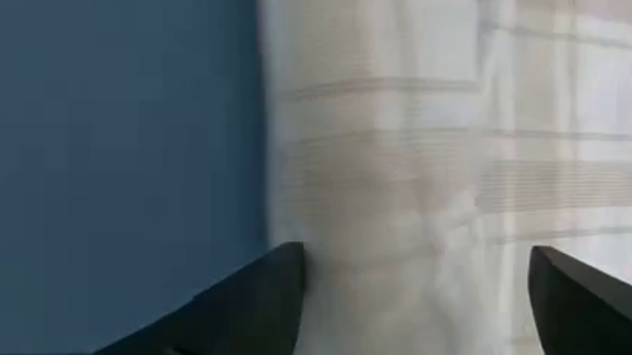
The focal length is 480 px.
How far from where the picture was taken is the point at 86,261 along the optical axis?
0.459ft

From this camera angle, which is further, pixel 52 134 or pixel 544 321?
pixel 52 134

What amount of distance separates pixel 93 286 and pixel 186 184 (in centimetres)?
3.7

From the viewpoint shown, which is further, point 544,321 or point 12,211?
point 12,211

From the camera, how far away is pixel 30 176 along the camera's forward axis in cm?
13.6

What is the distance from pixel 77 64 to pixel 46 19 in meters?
0.013

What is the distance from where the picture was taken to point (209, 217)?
5.80 inches

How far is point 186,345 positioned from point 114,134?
3.67 inches

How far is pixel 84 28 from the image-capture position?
138 millimetres

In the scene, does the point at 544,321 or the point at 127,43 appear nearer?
the point at 544,321

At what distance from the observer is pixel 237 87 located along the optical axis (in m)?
0.146

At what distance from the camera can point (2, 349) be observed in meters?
0.135

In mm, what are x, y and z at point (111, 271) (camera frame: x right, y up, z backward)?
(-56, -26, -142)

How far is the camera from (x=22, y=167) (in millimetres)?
135

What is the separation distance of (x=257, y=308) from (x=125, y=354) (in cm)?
2.0

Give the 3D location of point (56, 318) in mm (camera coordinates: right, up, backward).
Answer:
(-69, -38, -138)

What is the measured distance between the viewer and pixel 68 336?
139 millimetres

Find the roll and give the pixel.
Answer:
[389, 208]
